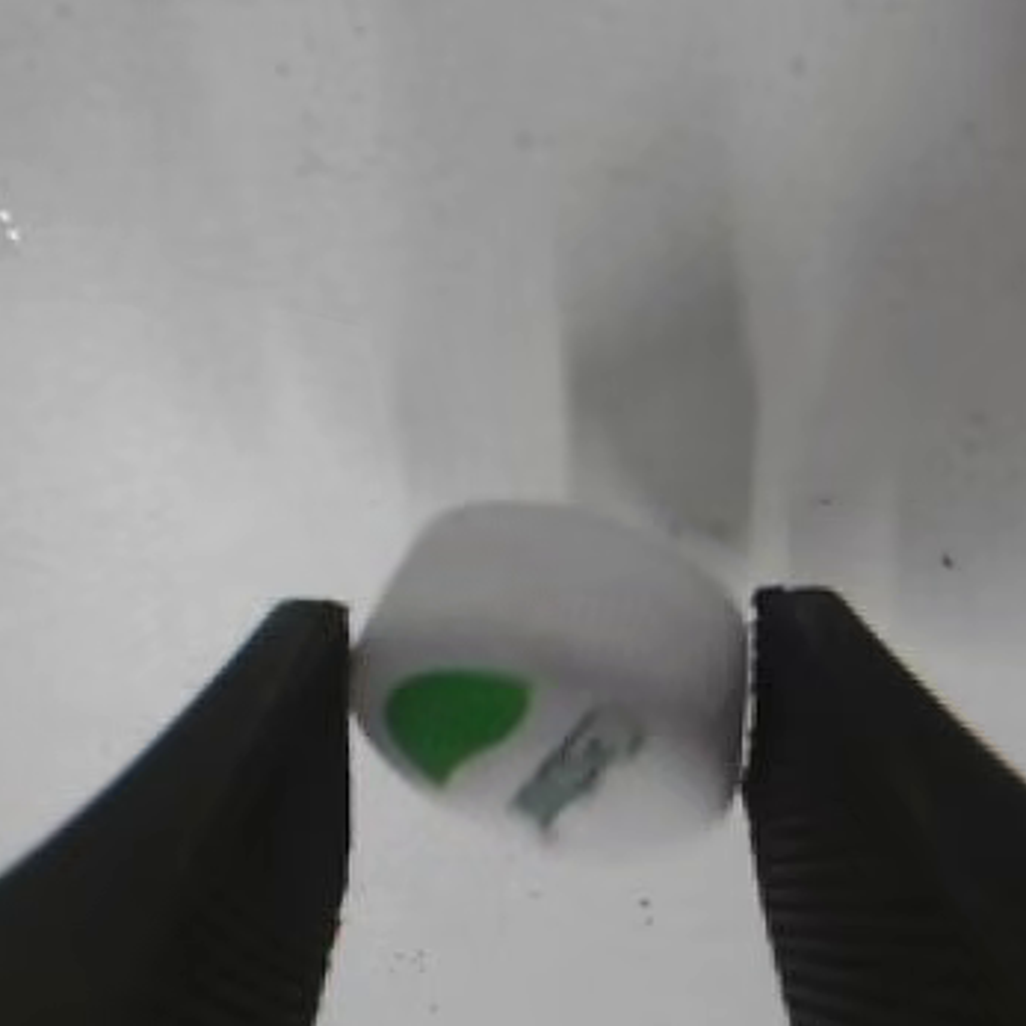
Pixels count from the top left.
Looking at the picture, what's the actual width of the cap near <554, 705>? The span of the cap near <554, 705> from edge to edge is 3 cm.
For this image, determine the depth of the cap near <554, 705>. The range from the camera to the cap near <554, 705> is 11 cm.
